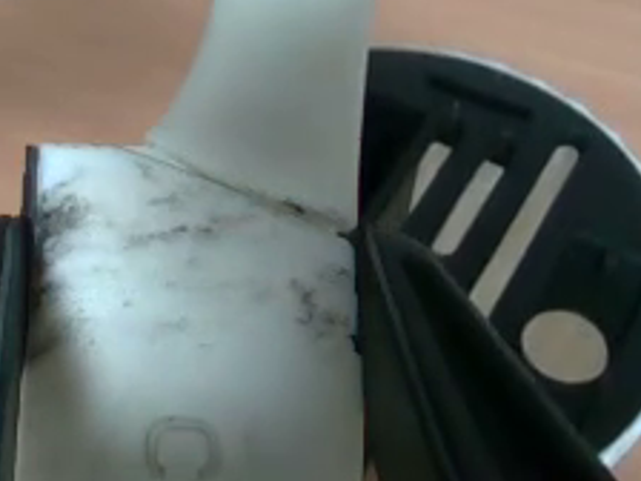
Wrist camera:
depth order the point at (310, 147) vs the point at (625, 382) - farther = The point at (625, 382).
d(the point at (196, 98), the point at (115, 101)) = 465 mm.
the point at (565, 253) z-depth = 267 mm.
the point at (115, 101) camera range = 583 mm.
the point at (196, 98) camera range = 137 mm.
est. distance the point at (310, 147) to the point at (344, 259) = 17 mm.
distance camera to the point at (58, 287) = 126 mm.
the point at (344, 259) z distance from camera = 136 mm.
